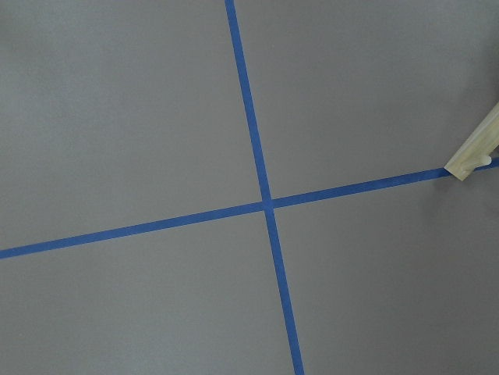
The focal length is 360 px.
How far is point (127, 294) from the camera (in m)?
0.408
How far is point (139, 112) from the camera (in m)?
0.411
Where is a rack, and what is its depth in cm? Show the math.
Position in the image: (475, 151)
Edge pixels: (470, 134), (491, 152)
Apparent size = √((491 − 470)² + (152 − 134)²) = 28 px
Physical size ≈ 2.7 cm
Depth = focal length × physical size ÷ apparent size = 360 × 2.7 ÷ 28 = 34.7 cm
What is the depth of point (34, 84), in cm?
42.5
